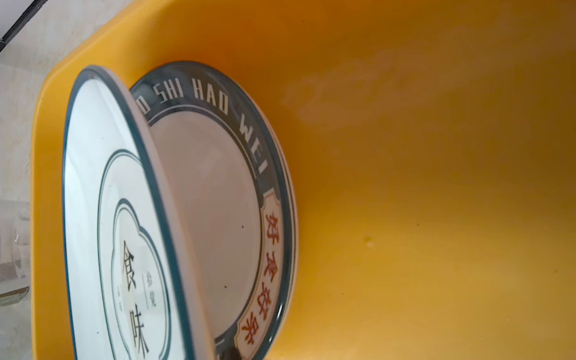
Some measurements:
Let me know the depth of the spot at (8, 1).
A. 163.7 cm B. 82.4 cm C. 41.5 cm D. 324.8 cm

C

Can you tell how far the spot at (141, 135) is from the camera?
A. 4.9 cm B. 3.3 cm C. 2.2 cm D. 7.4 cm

D

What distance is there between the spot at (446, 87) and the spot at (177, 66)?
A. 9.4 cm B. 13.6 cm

B

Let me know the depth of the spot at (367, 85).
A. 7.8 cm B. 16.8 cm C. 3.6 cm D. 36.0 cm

B

